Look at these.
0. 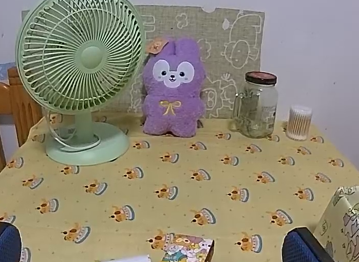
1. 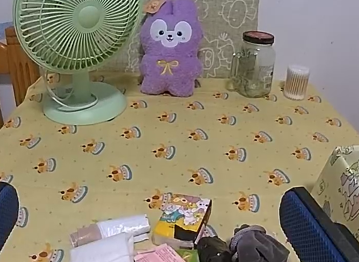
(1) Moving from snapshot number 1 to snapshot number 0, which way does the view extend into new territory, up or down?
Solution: up
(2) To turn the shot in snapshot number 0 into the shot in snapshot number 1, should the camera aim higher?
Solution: no
